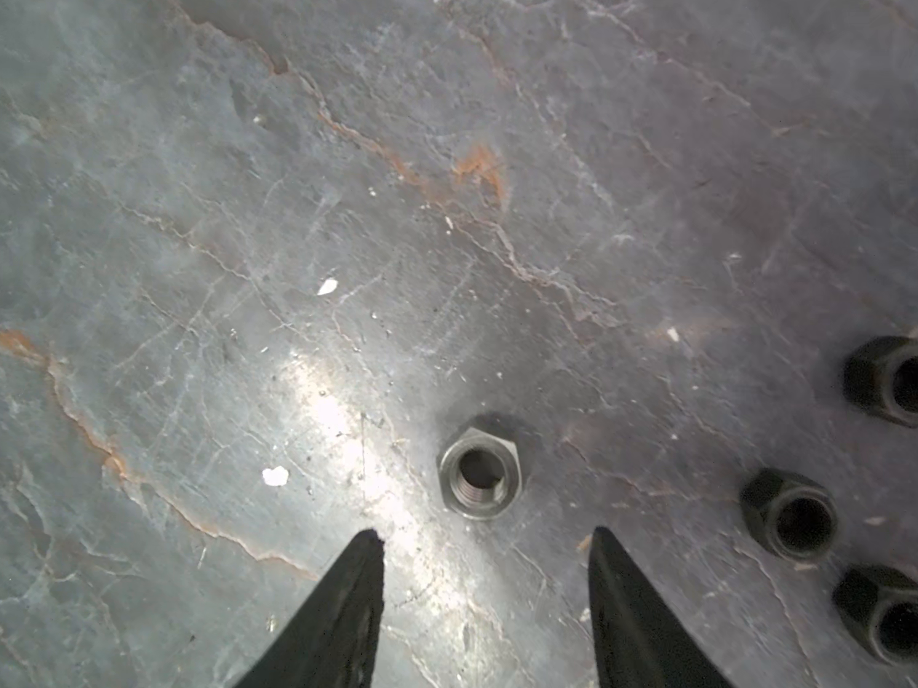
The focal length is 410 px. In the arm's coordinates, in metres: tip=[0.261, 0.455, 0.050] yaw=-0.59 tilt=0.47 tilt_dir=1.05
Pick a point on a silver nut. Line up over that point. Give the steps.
Silver nut: at (480, 476)
Where the gripper would land: (491, 511)
Error right in the picture ≈ -0.003 m
Error up in the picture ≈ 0.009 m
Picture right, in the arm's axes = (cos(yaw), sin(yaw)) = (cos(-0.59), sin(-0.59)) = (0.831, -0.556)
Picture up, in the arm's axes = (-sin(yaw), cos(yaw)) = (0.556, 0.831)
Move = error right × picture right + error up × picture up = -0.003 × (0.831, -0.556) + 0.009 × (0.556, 0.831) = (0.003, 0.009) m
Goal = tip + move = (0.261, 0.455) + (0.003, 0.009) = (0.264, 0.464) m
Length of the move = √(0.003² + 0.009²) = 0.009 m
Lined up before moving (within 0.02 m)? 0.009 < 0.02, so yes
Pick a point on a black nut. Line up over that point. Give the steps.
Black nut: at (788, 507)
Where the gripper would land: (491, 511)
Error right in the picture ≈ 0.086 m
Error up in the picture ≈ 0.003 m
Picture right, in the arm's axes = (cos(yaw), sin(yaw)) = (cos(-0.59), sin(-0.59)) = (0.831, -0.556)
Picture up, in the arm's axes = (-sin(yaw), cos(yaw)) = (0.556, 0.831)
Move = error right × picture right + error up × picture up = 0.086 × (0.831, -0.556) + 0.003 × (0.556, 0.831) = (0.073, -0.045) m
Goal = tip + move = (0.261, 0.455) + (0.073, -0.045) = (0.334, 0.410) m
Length of the move = √(0.073² + (-0.045)²) = 0.086 m
Lined up before moving (within 0.02 m)? 0.086 ≥ 0.02, so no
